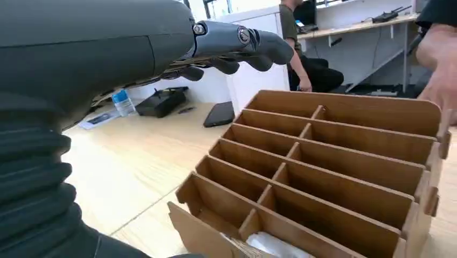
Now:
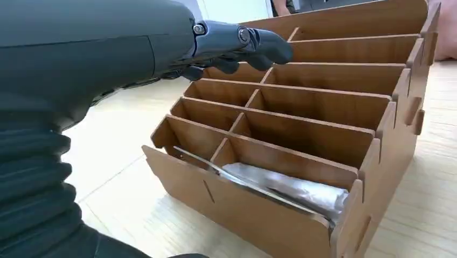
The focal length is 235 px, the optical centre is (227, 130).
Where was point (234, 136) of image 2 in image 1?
[262, 209]
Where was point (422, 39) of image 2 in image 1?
[438, 144]
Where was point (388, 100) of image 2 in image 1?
[412, 200]
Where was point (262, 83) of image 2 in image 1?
[288, 157]
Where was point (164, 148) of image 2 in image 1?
[186, 204]
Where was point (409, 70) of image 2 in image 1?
[429, 172]
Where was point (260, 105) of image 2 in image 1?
[286, 178]
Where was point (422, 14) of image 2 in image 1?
[436, 117]
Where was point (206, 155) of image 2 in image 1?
[228, 216]
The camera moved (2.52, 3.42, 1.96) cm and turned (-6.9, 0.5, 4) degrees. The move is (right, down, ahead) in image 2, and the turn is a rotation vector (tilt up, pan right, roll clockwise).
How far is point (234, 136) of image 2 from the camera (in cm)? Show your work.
Same point in image 1: (262, 209)
Lens distortion: small
With the camera's turn undone = (262, 209) rotated by (6.9, -0.5, -4) degrees = (263, 176)
Disparity in y = 176 - 136 = 40 px
Pixels from centre = 176 - 130 = 46 px
Depth = (focal length * move down - pixels from centre * move ahead) / disparity = (235 * 3.42 - 46 * 1.96) / 40 = (803.7 - 90.16) / 40 = 713.54 / 40 = 17.8 cm
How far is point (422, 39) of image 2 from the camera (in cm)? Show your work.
Same point in image 1: (438, 144)
Lens distortion: small
With the camera's turn undone = (438, 144) rotated by (6.9, -0.5, -4) degrees = (435, 101)
Disparity in y = 101 - 39 = 62 px
Pixels from centre = 101 - 130 = -29 px
Depth = (focal length * move down - pixels from centre * move ahead) / disparity = (235 * 3.42 - (-29) * 1.96) / 62 = (803.7 - (-56.84)) / 62 = 860.54 / 62 = 13.9 cm
